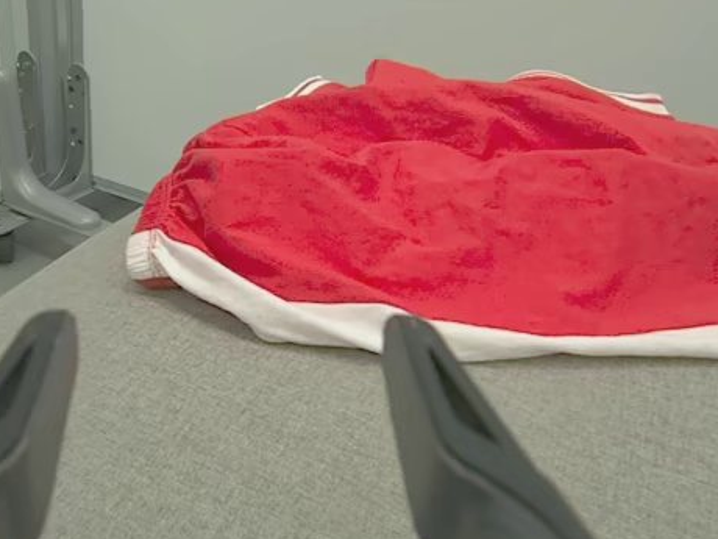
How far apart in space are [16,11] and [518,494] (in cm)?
99.3

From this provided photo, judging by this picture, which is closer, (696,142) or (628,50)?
(696,142)

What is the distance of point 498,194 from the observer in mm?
381

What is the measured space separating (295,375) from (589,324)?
0.130 metres

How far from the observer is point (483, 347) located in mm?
323

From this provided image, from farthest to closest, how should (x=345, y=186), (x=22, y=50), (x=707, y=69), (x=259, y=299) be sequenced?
1. (x=22, y=50)
2. (x=707, y=69)
3. (x=345, y=186)
4. (x=259, y=299)

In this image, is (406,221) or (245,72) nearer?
(406,221)

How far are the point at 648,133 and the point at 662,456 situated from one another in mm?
208

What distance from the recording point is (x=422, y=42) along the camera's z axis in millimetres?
854

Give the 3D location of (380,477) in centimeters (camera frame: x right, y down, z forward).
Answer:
(0.7, 7.2, 26.9)

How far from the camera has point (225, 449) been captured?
0.270 metres

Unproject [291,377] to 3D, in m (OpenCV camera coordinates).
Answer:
(-0.027, 0.043, 0.307)

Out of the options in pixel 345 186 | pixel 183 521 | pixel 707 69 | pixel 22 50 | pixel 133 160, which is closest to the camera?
pixel 183 521

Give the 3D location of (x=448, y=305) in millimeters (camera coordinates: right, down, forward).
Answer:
(38, 16, 345)

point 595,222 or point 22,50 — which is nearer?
point 595,222

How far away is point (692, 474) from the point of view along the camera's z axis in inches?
11.40

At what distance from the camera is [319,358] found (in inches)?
12.57

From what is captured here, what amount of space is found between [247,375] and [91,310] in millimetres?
86

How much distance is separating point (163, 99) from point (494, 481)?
0.991 m

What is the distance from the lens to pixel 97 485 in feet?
0.817

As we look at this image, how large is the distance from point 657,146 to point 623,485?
219 mm

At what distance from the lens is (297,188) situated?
34.9 cm

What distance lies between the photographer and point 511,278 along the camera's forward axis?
36.3 centimetres
